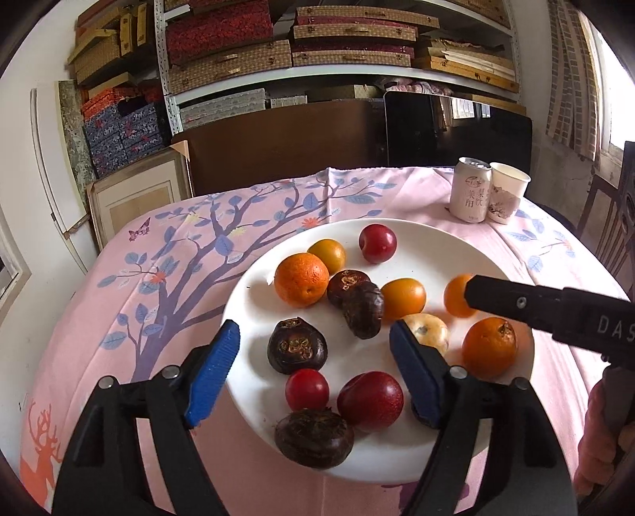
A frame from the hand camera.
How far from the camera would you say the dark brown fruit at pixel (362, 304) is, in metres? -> Depth: 0.17 m.
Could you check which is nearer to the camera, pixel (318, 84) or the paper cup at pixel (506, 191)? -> Pretty sure it's the paper cup at pixel (506, 191).
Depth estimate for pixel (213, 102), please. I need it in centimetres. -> 84 cm, roughly.
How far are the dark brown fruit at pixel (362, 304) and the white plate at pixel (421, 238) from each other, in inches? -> Straight line: 5 in.
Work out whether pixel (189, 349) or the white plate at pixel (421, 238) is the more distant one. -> The white plate at pixel (421, 238) is the farther one.
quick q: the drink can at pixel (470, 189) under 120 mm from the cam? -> No.
